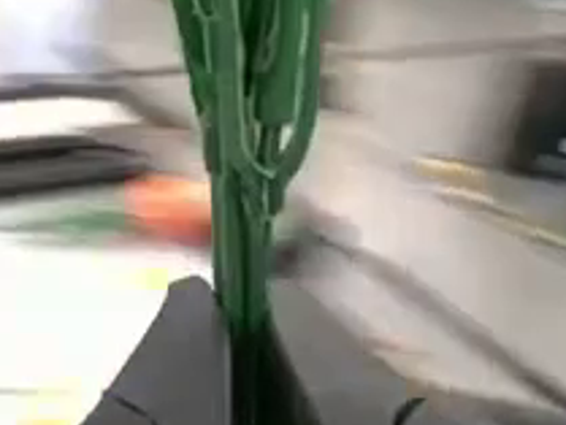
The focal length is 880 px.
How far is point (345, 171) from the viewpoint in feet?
9.92

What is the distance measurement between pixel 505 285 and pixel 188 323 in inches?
97.74

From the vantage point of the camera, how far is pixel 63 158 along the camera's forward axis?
0.67 meters

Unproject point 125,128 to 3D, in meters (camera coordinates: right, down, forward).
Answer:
(-0.136, -0.072, 0.732)

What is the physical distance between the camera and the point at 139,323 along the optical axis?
20.47 inches

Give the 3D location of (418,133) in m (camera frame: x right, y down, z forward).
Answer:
(0.494, -0.302, 3.398)

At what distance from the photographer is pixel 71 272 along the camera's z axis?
556mm

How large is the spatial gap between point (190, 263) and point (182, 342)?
51.0 centimetres

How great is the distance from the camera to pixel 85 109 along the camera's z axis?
762mm

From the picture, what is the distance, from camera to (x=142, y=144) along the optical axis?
2.336ft

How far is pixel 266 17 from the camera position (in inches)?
3.57

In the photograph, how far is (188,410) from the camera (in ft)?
0.23

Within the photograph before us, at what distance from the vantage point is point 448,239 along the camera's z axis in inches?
105.73

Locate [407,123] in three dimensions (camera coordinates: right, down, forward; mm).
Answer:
(467, -353, 3492)
